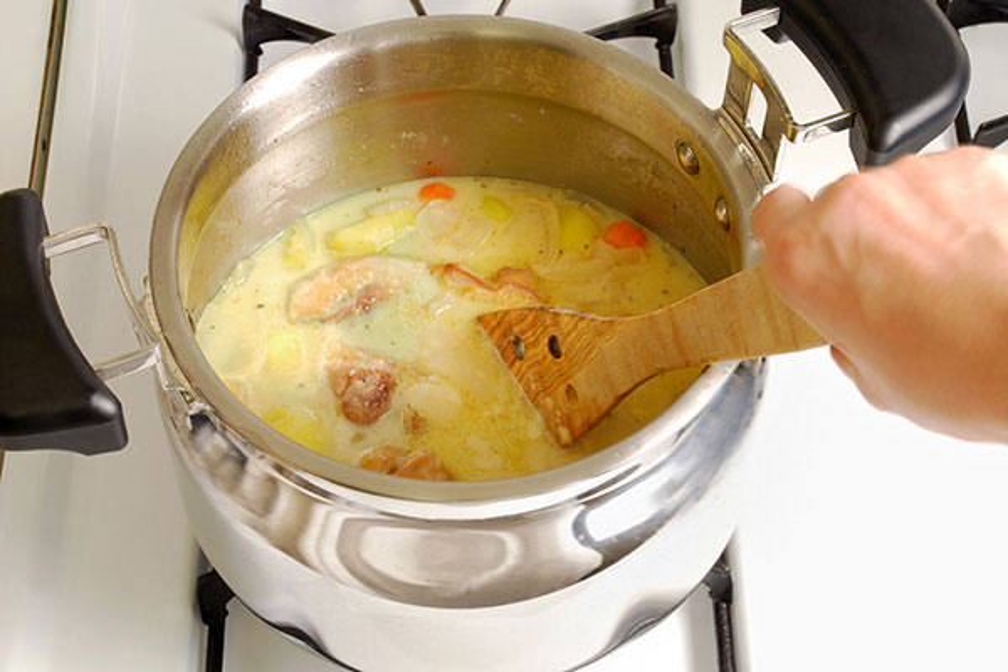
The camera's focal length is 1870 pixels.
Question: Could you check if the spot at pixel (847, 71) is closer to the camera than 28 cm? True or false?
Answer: false

